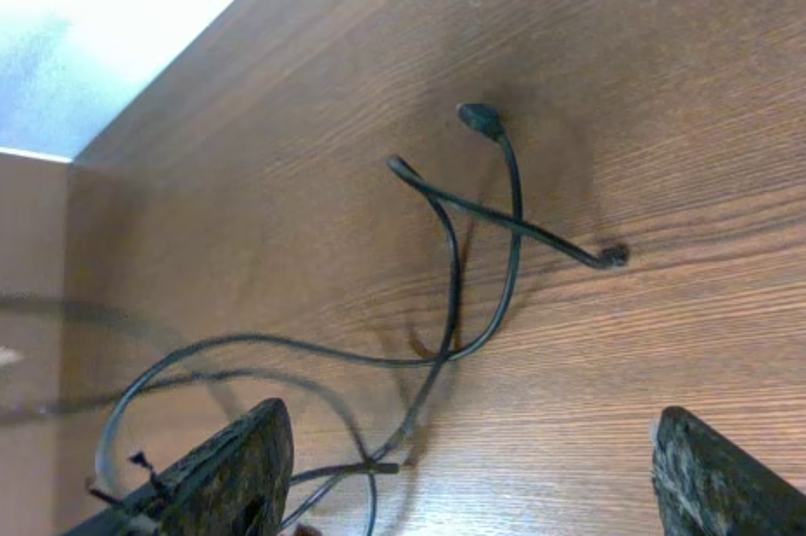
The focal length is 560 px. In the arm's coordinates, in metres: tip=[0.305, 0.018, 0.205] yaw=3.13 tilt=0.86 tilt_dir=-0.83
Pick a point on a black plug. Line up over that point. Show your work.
Black plug: pixel (479, 116)
Spot straight below the gripper: (767, 357)
Error right in the image ≈ -0.171 m
Error up in the image ≈ 0.154 m
Image right, in the arm's axes = (cos(yaw), sin(yaw)) = (cos(3.13), sin(3.13)) = (-1.000, 0.012)
Image up, in the arm's axes = (-sin(yaw), cos(yaw)) = (-0.012, -1.000)
Move = error right · image right + error up · image up = -0.171 · (-1.000, 0.012) + 0.154 · (-0.012, -1.000) = (0.169, -0.156) m
New position = tip + move = (0.305, 0.018) + (0.169, -0.156) = (0.474, -0.138) m
Length of the move = √(0.169² + (-0.156)²) = 0.230 m
Already lined up (within 0.02 m)? 0.230 ≥ 0.02, so no
